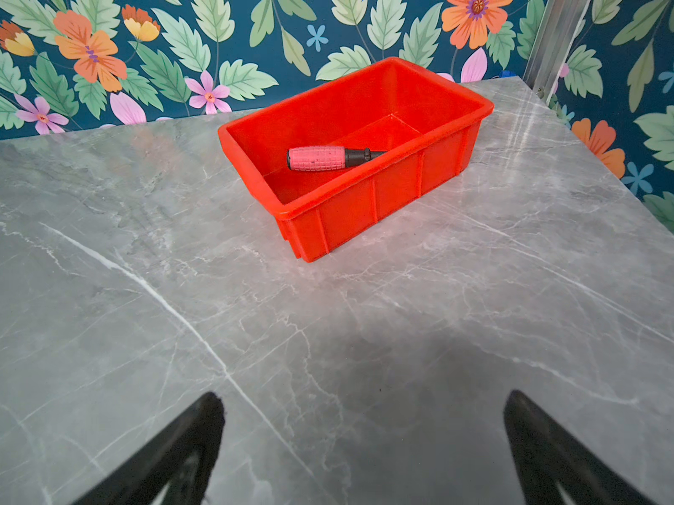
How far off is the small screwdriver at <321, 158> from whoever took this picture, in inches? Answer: around 10 inches
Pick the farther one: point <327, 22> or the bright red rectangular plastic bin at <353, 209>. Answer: point <327, 22>
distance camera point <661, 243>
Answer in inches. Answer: around 7 inches
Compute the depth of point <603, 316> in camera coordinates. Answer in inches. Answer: around 7 inches
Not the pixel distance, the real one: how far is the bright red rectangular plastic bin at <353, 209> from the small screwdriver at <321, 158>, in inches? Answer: around 3 inches
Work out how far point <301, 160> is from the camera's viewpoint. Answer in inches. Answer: around 10 inches
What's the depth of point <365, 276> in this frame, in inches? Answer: around 8 inches
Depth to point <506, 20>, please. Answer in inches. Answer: around 13 inches
